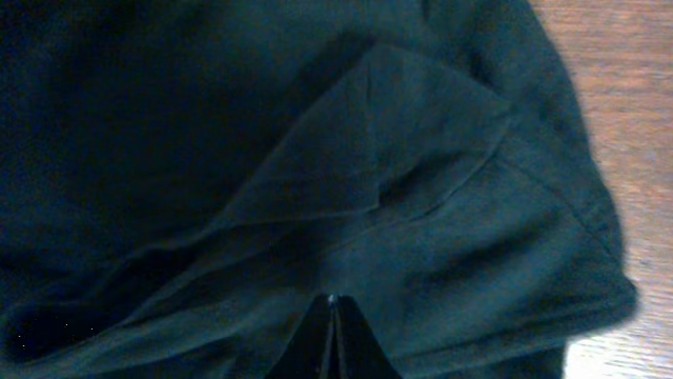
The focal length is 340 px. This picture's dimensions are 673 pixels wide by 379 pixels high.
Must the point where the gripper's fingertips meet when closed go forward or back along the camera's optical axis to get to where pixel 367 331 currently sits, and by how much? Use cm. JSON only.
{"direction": "back", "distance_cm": 2.4}

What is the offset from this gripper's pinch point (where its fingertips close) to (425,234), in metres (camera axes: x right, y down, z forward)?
(0.036, -0.017, 0.040)

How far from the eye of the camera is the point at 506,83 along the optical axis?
0.133m

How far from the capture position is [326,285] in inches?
5.40

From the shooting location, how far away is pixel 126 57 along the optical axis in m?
0.147

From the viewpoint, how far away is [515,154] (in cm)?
13.1

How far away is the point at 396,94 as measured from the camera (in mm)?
137

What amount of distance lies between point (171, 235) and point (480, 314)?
0.422 ft

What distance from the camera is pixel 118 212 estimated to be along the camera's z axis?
0.477 feet

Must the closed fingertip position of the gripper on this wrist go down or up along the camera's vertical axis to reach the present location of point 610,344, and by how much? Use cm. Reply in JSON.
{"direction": "down", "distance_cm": 2.4}

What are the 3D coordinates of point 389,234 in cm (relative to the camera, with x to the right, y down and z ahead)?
(2.2, 1.8, 13.6)

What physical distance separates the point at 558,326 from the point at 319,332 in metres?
0.109

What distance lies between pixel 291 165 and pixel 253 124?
2.4cm

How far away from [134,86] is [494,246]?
0.539ft

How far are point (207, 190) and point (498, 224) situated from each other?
118 mm

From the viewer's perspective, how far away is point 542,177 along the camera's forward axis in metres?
0.130

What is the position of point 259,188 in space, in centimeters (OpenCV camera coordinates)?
(-3.1, 0.0, 14.1)

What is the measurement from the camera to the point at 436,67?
5.34 inches

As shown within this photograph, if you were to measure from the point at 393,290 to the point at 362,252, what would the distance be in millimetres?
19

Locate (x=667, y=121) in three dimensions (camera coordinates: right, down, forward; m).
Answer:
(0.126, -0.025, 0.127)

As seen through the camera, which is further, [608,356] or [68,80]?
[68,80]

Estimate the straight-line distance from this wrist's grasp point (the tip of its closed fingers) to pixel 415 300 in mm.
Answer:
51

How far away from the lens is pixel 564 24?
132 mm
